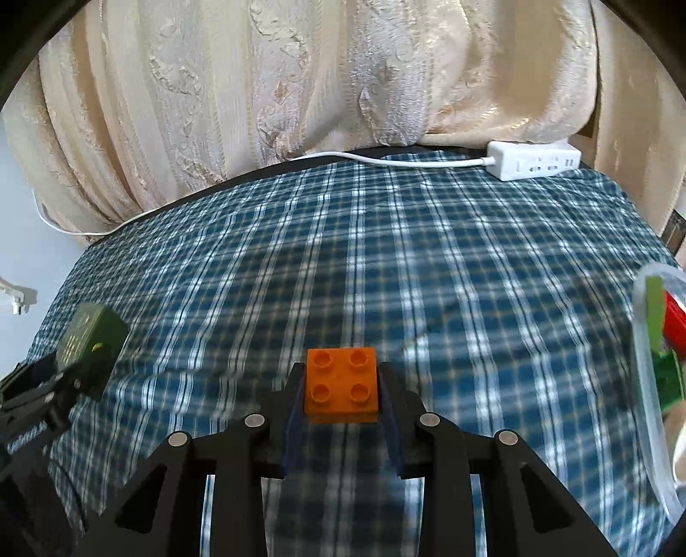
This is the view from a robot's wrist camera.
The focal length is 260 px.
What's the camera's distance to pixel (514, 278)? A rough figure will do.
Approximately 164 mm.
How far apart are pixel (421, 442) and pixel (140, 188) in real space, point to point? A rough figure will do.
Approximately 607 mm.
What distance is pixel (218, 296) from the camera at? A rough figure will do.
Approximately 209 mm.
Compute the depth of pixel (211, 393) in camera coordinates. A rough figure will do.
Approximately 150 mm.
